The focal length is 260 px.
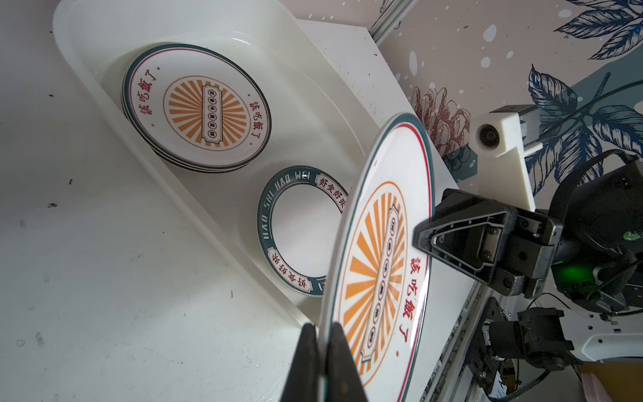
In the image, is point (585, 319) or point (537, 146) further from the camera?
point (585, 319)

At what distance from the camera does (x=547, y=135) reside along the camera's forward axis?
0.619 meters

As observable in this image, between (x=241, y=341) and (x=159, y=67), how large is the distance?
33.3cm

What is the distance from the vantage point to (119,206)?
0.914 feet

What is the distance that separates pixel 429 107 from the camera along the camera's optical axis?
79.0cm

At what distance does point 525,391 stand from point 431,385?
11.85 inches

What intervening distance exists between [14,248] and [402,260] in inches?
12.92

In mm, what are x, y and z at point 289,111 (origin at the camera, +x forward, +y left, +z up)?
(461, 58, 151)

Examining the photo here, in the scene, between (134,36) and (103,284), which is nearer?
(103,284)

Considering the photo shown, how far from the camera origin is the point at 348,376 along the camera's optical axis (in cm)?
7.1

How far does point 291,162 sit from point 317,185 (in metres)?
0.055

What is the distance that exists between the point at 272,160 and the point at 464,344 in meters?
0.495

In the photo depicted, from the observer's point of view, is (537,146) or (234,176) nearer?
(537,146)

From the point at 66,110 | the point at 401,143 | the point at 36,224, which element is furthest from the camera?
the point at 66,110

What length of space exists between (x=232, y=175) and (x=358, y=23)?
63.5 centimetres

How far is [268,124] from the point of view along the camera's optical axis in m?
0.388

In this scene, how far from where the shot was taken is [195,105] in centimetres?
34.4

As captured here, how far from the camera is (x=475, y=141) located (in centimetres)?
23.5

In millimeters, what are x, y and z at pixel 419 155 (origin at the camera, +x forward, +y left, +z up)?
(177, -66, 29)

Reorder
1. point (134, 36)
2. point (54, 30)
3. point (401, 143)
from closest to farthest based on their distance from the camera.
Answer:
1. point (401, 143)
2. point (54, 30)
3. point (134, 36)

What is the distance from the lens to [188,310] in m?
0.286

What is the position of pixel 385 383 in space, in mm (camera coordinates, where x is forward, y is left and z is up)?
(180, -43, -112)

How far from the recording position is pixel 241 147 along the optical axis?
0.363 meters
